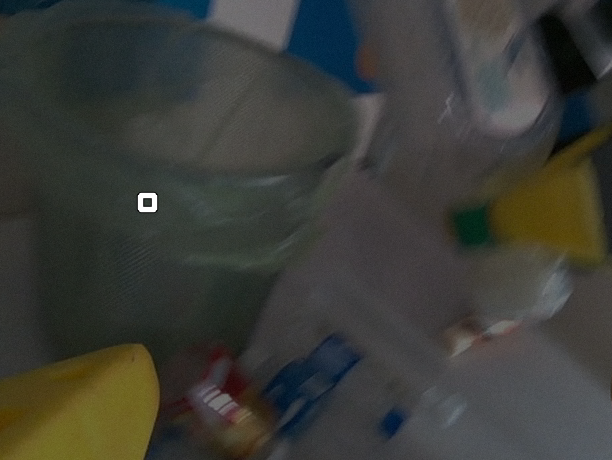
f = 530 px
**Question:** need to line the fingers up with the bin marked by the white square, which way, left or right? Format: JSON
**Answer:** {"result": "left"}

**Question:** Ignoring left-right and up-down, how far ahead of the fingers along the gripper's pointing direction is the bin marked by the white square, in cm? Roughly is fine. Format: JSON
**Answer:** {"result_cm": 22}

